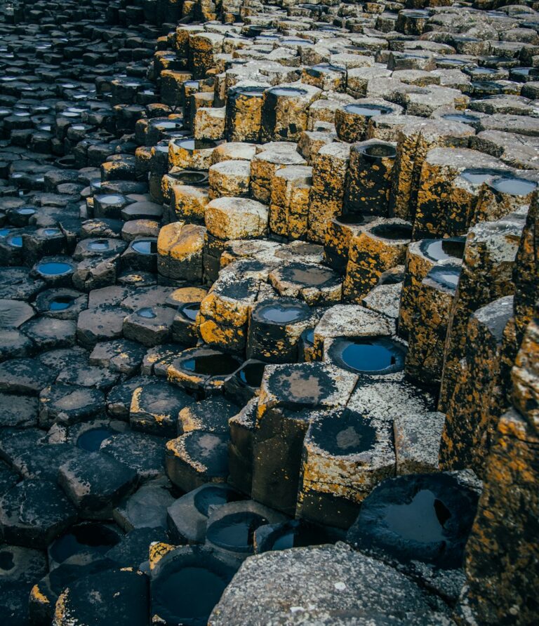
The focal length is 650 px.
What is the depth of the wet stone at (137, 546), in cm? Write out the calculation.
Opposite edges: (117, 566), (162, 527)
Physical size ~ 35.1 cm
Apparent size = sqrt((162 - 117)**2 + (566 - 527)**2) = 60 px
Depth = focal length * physical size / apparent size = 650 * 35.1 / 60 = 380.2 cm
